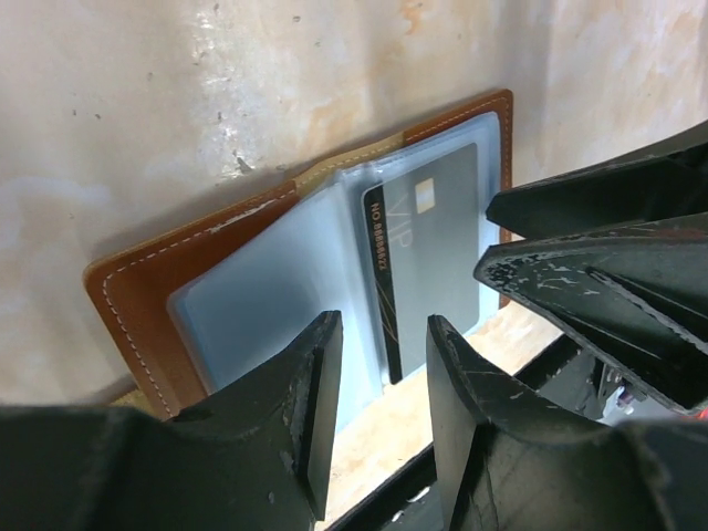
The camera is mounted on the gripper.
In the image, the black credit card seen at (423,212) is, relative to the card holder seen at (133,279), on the right.
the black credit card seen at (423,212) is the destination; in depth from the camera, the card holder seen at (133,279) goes farther
